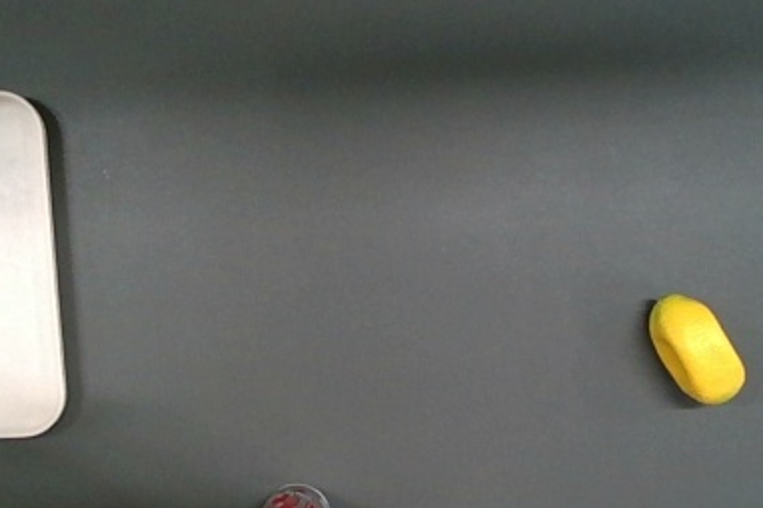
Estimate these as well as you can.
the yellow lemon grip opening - 0.05 metres
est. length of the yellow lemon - 0.08 metres
